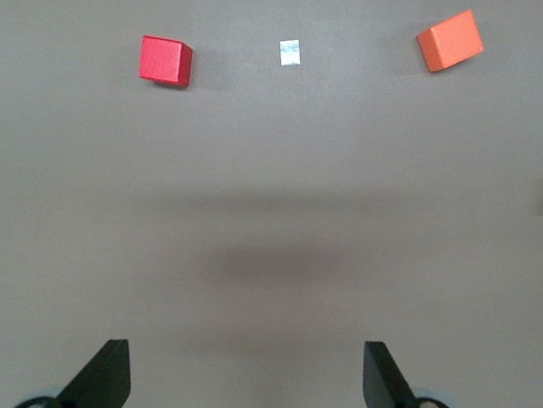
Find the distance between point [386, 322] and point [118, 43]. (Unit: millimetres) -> 536 millimetres
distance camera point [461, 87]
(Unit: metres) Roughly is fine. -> 0.51 metres
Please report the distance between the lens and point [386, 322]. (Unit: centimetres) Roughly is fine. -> 59 centimetres
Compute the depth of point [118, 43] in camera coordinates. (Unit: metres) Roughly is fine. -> 0.51 metres
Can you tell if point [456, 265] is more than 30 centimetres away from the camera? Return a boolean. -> True
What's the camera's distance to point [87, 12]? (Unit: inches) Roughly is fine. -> 20 inches
